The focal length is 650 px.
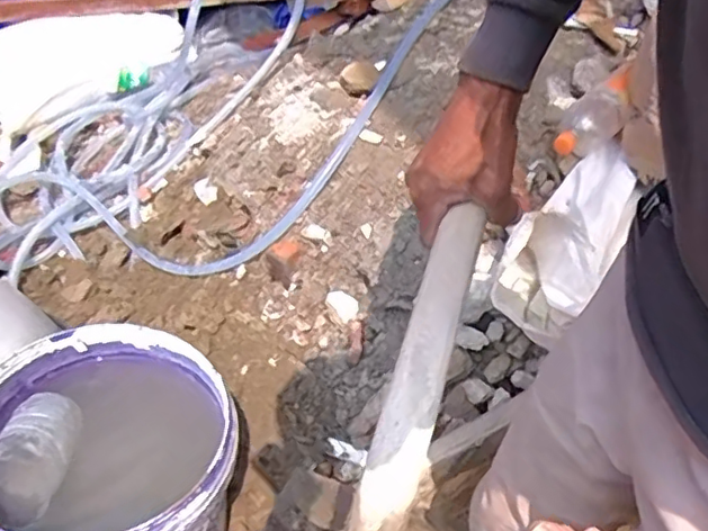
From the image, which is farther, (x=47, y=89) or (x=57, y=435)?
(x=47, y=89)

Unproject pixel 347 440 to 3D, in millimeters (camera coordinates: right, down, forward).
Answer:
(-10, 278, 1008)

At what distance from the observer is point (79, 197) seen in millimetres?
1417

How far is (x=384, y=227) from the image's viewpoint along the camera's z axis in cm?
108.9

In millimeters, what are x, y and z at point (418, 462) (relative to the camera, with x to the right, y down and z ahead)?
(44, 136, 435)

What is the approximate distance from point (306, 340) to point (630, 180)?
0.580m

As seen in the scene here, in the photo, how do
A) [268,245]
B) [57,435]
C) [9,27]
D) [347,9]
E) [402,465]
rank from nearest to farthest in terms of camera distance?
[402,465], [57,435], [268,245], [347,9], [9,27]

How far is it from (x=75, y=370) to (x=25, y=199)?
2.463 feet

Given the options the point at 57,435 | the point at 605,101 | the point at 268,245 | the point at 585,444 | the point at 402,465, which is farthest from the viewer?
the point at 268,245

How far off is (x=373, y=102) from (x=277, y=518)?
32.77 inches

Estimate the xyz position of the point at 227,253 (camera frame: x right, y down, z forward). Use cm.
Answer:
(-23.7, -1.8, 124.3)

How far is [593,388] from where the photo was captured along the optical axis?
1.612ft

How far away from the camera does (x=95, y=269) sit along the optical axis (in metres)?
1.290

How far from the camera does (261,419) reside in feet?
3.366

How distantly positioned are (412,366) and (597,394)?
0.489 ft

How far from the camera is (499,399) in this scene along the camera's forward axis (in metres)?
0.978

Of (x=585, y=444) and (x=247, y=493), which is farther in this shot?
(x=247, y=493)

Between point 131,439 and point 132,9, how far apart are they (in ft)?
4.240

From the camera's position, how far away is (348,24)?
4.921 ft

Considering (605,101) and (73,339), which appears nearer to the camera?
(73,339)

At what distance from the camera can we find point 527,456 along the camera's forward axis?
619 mm

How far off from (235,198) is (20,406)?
56.3 cm

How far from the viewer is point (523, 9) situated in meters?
0.460
